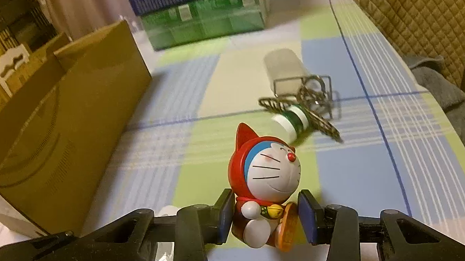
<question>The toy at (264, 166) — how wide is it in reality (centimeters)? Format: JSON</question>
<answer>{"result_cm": 3.5}</answer>
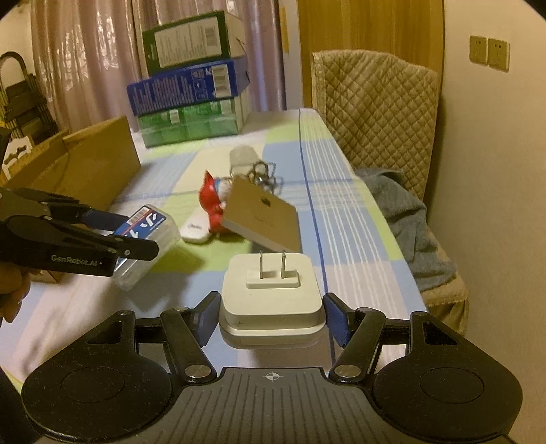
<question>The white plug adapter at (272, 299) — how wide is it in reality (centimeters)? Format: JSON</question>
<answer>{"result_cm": 5.0}</answer>
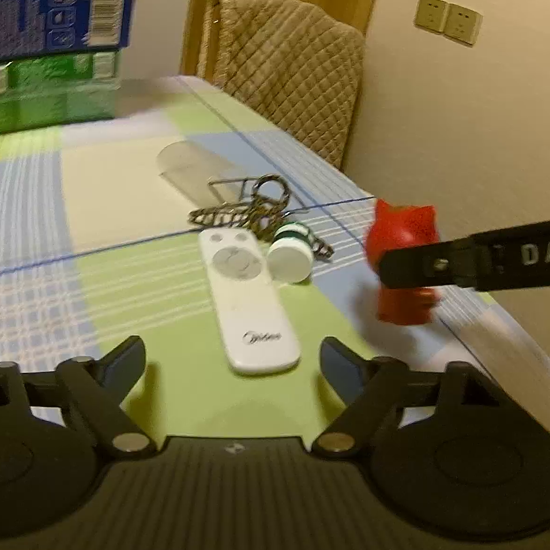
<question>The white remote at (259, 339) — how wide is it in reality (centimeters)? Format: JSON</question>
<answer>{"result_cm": 3.8}</answer>
